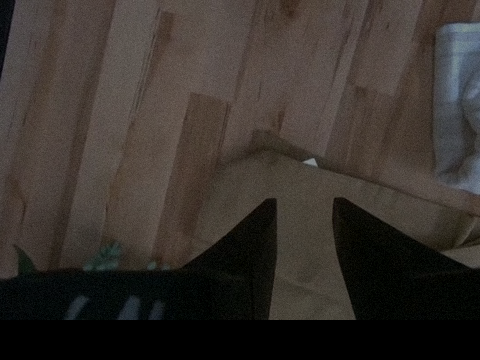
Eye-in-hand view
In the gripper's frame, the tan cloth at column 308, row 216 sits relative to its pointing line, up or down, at 3 inches down.
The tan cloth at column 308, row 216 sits 10 inches from the camera.
